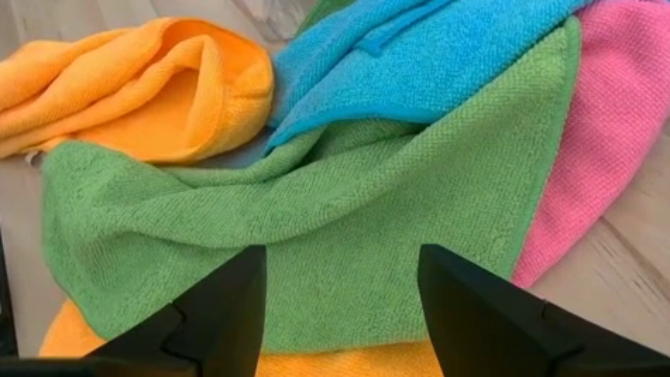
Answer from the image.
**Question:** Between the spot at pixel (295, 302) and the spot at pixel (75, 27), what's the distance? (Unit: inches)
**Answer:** Approximately 14.0 inches.

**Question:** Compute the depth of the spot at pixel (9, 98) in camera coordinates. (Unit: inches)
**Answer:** Approximately 12.8 inches.

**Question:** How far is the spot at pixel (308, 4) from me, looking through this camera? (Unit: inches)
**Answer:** Approximately 12.6 inches.

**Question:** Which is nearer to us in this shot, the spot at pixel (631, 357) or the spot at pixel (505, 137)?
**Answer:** The spot at pixel (631, 357).

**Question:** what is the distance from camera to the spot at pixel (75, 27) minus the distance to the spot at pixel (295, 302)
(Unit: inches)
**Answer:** Approximately 7.1 inches.

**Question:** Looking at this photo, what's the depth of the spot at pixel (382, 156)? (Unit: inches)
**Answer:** Approximately 8.4 inches.

